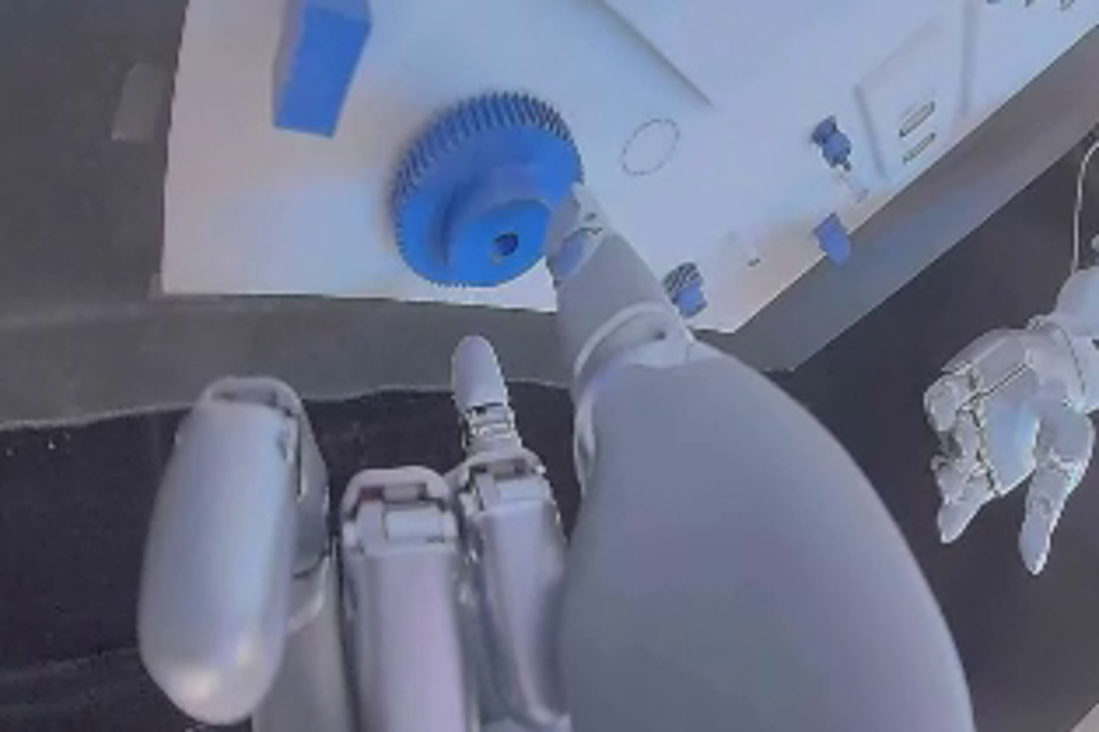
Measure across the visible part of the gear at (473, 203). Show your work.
Physical size: about 5.2 cm
Endpoints: (437, 280), (524, 97)
Apparent size = sqrt((524 - 437)^2 + (280 - 97)^2) = 203 px
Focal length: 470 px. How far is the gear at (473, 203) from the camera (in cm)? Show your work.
Distance from the camera = focal length * physical size / apparent size = 470 * 5.2 / 203 = 12.0 cm
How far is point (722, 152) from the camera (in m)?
0.19
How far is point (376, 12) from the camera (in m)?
0.08
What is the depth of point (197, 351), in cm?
12.5
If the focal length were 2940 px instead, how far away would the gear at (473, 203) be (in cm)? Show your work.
Distance from the camera = focal length * physical size / apparent size = 2940 * 5.2 / 203 = 75.3 cm
